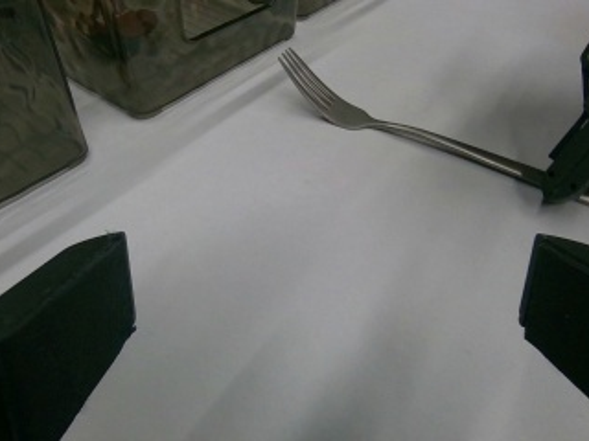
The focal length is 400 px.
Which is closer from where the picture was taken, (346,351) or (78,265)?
(78,265)

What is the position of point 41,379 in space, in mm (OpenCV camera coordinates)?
(-38, 24, 59)

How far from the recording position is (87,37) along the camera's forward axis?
0.636 feet

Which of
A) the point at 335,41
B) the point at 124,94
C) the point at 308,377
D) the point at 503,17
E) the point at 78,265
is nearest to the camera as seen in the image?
the point at 78,265

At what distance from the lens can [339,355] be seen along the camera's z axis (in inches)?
5.77

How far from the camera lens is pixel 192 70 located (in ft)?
0.74

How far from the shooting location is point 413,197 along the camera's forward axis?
0.20 m

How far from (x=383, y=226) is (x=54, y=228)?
0.478ft

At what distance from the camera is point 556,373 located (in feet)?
0.49

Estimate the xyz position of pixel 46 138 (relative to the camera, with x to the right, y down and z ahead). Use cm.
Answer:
(-10.7, -3.5, 17.0)

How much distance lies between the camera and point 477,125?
0.25m

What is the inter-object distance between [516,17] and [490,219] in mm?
278

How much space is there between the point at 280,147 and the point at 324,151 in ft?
0.08

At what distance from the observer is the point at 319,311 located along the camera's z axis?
0.16 meters

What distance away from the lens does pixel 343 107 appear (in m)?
0.24

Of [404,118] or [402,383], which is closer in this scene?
[402,383]

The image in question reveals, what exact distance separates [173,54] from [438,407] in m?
0.20

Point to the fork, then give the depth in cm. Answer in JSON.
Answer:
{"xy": [415, 136], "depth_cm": 23.3}
